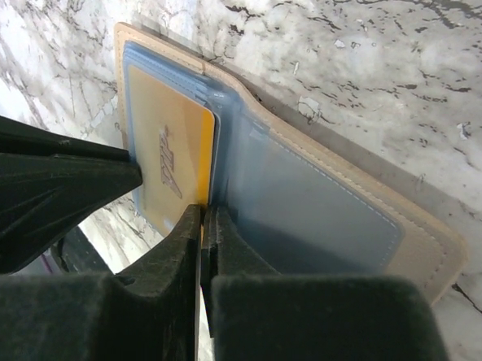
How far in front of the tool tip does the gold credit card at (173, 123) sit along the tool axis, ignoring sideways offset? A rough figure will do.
approx. 3 centimetres
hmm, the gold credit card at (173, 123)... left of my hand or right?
left
